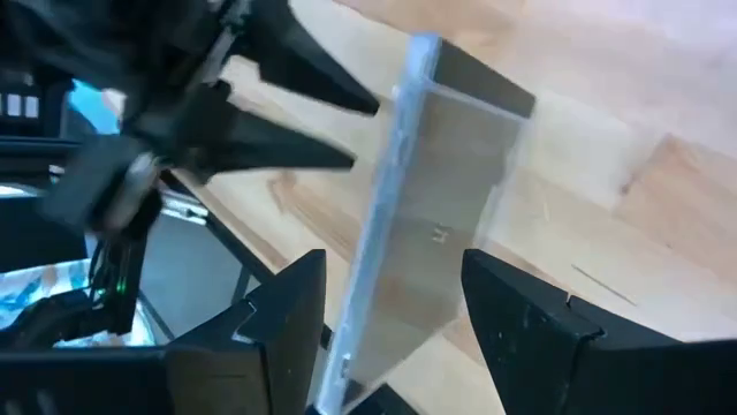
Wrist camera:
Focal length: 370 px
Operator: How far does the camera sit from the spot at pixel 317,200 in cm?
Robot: Approximately 31.3cm.
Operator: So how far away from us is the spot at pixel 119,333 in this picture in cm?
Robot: Approximately 51.9cm.
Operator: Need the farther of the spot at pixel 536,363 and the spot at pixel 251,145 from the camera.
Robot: The spot at pixel 251,145.
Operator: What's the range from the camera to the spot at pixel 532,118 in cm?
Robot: Approximately 21.0cm.
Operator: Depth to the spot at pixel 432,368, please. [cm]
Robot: Approximately 26.0cm.
